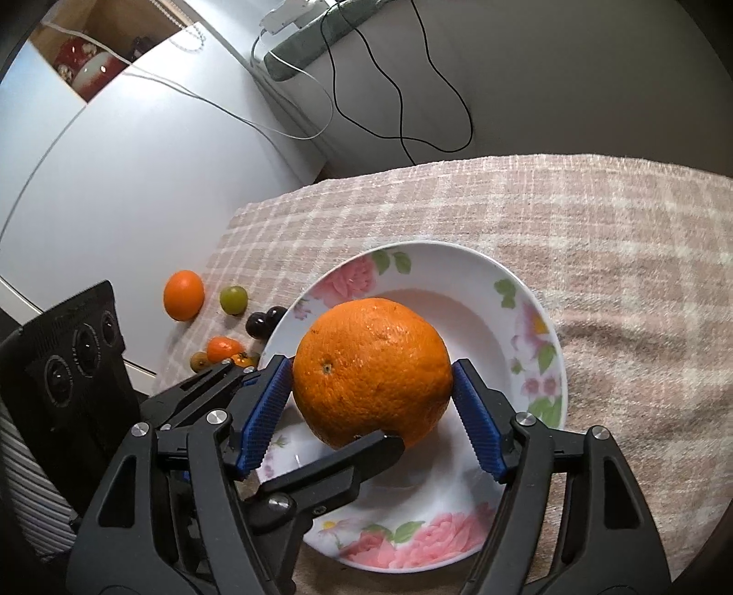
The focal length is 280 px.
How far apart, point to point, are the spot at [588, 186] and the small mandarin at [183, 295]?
461 mm
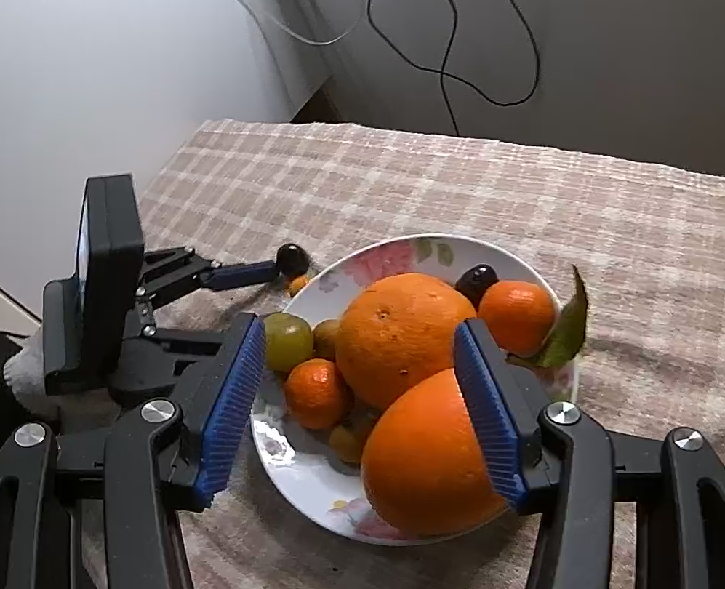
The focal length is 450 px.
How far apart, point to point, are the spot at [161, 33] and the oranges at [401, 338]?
514 mm
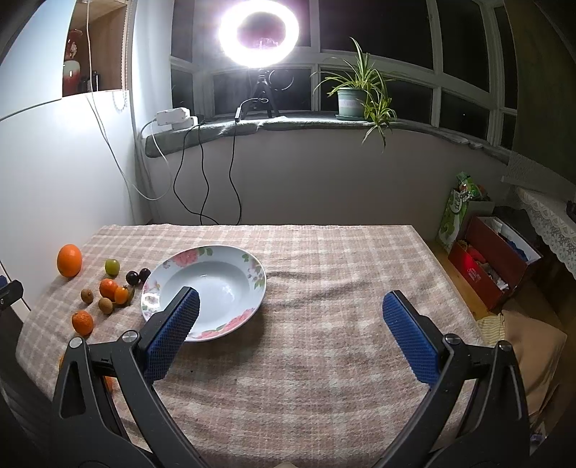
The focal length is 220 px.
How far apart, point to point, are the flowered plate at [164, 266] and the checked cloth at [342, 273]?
274 mm
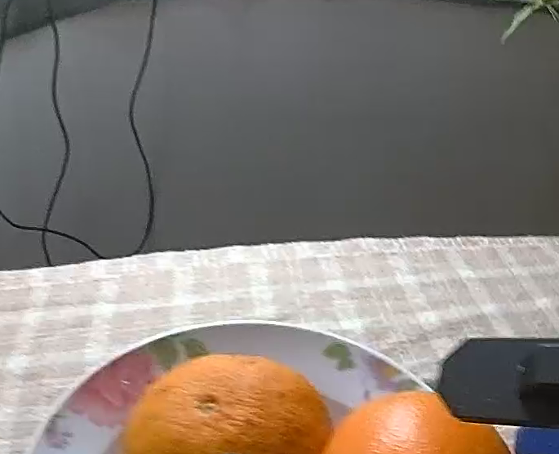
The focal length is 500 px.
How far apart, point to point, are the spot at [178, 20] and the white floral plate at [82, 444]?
455 mm
